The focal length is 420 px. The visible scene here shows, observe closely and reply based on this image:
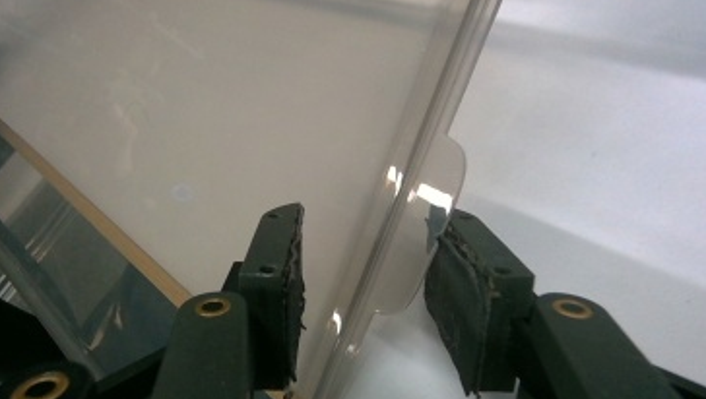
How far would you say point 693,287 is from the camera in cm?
9.9

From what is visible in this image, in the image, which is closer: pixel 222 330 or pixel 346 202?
pixel 222 330

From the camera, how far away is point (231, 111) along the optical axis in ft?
0.571

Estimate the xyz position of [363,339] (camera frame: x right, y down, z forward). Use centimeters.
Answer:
(0.3, 3.9, 11.5)

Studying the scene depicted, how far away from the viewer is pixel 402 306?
0.338ft

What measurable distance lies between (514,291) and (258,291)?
0.043 meters

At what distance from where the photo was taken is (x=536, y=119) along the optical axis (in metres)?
0.130

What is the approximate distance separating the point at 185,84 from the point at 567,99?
0.513 feet

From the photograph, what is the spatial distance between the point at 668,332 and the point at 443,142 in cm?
7.1

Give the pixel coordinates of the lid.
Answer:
(191, 105)

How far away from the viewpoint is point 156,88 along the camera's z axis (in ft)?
0.652

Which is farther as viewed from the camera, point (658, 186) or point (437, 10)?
point (437, 10)

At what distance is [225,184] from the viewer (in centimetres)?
16.0

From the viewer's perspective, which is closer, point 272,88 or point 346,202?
point 346,202

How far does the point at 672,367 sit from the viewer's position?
9.4 cm

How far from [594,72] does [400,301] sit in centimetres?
9.2

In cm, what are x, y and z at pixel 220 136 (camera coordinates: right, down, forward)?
(-5.5, -2.6, 17.1)

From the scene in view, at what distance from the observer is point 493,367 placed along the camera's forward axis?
0.075 m
